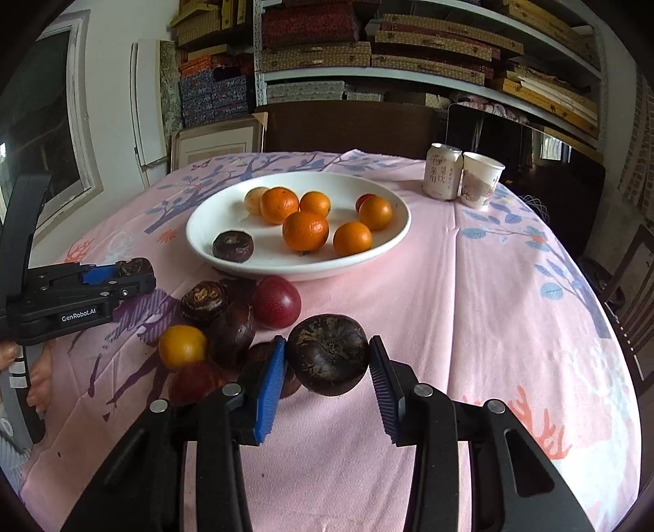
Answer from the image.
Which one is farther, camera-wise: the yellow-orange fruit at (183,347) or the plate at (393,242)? My answer is the plate.
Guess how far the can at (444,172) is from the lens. It's about 35.0 centimeters away.
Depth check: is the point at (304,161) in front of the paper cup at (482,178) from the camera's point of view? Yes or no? no
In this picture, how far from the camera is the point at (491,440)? 4.9 centimeters, roughly.
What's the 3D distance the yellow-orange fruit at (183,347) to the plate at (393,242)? About 18.2 centimeters.
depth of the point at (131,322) Maybe 18.6 centimeters.
